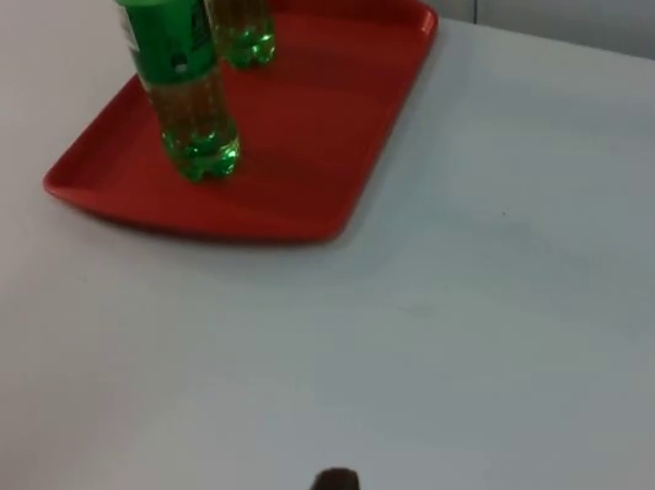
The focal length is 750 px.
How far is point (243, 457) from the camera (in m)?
0.453
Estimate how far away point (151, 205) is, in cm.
61.3
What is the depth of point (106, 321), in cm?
53.5
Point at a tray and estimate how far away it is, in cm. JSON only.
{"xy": [315, 114], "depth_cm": 68.5}
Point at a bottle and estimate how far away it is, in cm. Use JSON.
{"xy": [167, 30], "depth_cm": 52.6}
